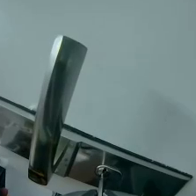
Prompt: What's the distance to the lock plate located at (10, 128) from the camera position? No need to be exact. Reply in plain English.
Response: The lock plate located at (10, 128) appears at a camera distance of 0.16 m.

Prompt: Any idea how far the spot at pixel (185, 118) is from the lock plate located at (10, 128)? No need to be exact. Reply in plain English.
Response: As the crow flies, the spot at pixel (185, 118) to the lock plate located at (10, 128) is 0.23 m.

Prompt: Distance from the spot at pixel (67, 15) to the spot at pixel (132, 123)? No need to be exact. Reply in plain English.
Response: The direct distance between the spot at pixel (132, 123) and the spot at pixel (67, 15) works out to 0.14 m.

